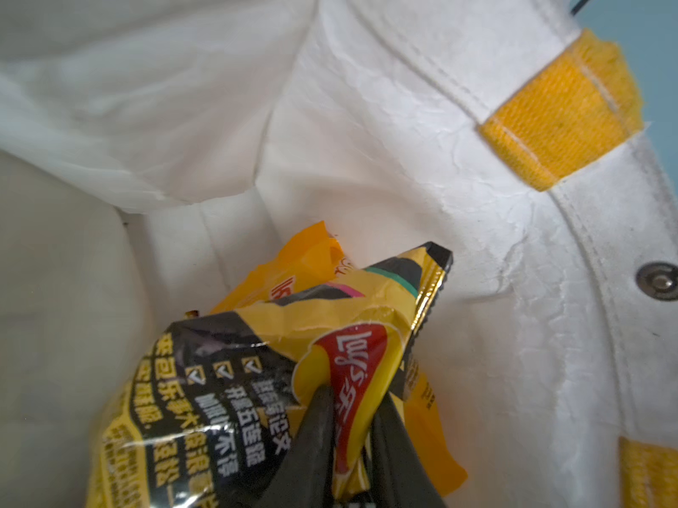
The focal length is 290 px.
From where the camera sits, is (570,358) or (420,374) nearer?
(570,358)

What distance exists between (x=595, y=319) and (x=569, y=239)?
0.032 meters

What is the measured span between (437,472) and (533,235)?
129mm

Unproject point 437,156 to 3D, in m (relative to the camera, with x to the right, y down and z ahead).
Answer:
(0.039, -0.036, 0.108)

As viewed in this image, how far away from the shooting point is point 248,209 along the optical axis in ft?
0.836

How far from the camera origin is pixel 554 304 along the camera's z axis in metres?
0.121

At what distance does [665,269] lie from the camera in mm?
89

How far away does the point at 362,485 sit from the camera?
0.073 m

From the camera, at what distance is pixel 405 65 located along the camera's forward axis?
0.084 metres

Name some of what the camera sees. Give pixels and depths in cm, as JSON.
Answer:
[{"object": "crinkly yellow-and-black snack packet", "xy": [261, 352], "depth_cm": 8.9}, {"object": "cream cloth tote", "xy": [393, 153], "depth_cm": 11.8}]

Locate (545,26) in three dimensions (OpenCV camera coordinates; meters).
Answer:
(0.051, -0.053, 0.066)

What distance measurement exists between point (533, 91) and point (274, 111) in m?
0.111

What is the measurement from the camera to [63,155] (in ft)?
0.336

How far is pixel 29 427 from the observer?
0.132 meters

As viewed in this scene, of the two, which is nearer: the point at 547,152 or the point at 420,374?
the point at 547,152

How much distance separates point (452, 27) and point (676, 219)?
9.1 cm

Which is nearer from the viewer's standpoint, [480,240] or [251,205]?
[480,240]

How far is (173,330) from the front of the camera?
9.8cm
